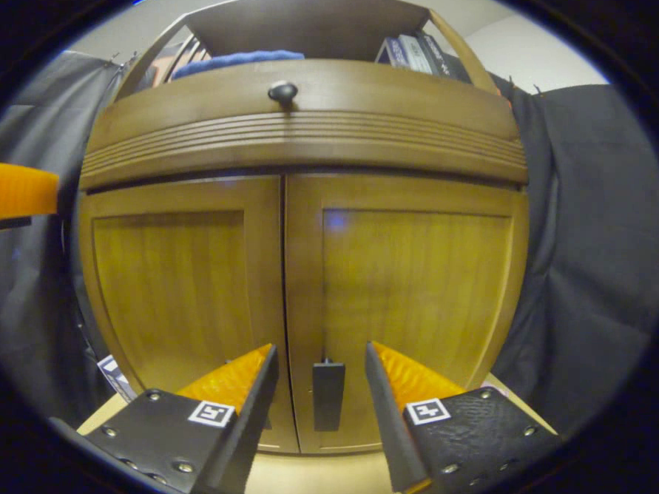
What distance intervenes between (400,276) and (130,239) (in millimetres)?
267

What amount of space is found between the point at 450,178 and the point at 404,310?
0.148m

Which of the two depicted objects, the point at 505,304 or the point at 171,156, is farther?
the point at 505,304

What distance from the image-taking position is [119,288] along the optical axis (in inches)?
7.12

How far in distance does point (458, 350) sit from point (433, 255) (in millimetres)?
142

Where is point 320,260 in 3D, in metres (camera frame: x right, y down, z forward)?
(-0.007, 0.013, 0.193)

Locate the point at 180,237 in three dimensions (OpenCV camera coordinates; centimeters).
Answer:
(-13.2, -1.0, 18.1)

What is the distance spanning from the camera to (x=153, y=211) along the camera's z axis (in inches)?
6.81

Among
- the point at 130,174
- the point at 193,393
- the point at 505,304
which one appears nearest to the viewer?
the point at 193,393

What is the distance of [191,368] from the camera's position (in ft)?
0.661

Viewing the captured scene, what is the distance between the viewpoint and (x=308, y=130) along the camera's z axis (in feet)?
0.585

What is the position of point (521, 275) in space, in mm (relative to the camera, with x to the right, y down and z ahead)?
(232, 38, 214)

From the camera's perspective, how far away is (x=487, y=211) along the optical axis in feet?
0.645

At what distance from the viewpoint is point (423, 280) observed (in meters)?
0.204

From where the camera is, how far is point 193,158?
17.2 cm

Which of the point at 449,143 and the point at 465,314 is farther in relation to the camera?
the point at 465,314

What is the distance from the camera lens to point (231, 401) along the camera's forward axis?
0.073 m

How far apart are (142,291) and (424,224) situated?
287mm

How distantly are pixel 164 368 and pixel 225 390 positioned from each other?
216 mm

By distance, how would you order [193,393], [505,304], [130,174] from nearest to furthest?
[193,393], [130,174], [505,304]

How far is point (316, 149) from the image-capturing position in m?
0.179

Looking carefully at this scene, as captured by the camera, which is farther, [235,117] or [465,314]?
[465,314]

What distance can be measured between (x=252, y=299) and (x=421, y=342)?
175 millimetres
